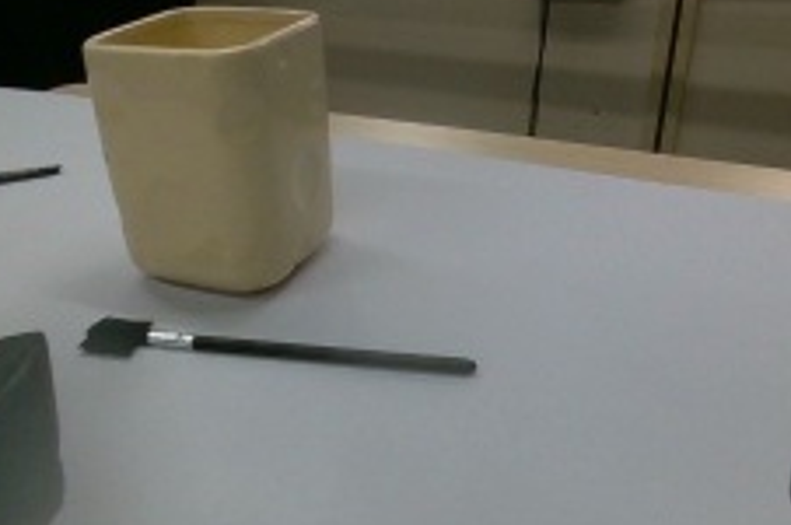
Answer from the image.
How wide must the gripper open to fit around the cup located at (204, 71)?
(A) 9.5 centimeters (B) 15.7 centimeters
A
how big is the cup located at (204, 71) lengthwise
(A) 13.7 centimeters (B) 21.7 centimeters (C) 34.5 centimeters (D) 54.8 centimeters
A
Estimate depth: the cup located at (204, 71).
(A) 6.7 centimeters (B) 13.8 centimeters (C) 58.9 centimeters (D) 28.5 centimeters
D
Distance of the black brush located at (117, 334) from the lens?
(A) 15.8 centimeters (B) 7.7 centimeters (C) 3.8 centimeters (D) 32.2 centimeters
D
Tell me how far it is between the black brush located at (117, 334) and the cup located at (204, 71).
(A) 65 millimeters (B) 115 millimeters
B
